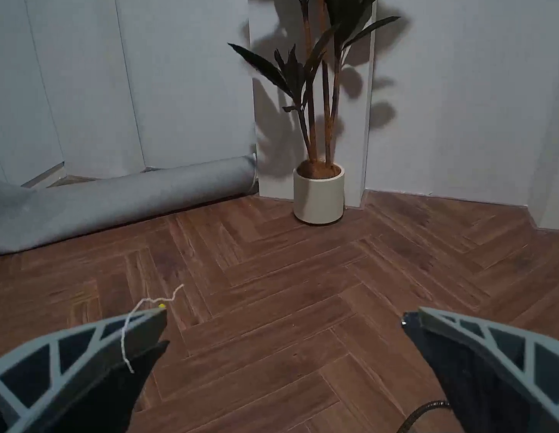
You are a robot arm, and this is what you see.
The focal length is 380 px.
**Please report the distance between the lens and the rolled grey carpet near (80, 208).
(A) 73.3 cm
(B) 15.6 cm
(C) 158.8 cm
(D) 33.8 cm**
(C) 158.8 cm

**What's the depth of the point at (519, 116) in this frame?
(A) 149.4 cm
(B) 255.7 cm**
(A) 149.4 cm

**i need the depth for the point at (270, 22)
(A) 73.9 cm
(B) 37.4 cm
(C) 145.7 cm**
(C) 145.7 cm

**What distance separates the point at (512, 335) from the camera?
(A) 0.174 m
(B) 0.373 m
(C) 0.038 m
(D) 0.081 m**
(D) 0.081 m

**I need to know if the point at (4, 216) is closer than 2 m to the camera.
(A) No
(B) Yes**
(B) Yes

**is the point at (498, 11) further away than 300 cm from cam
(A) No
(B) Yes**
(A) No

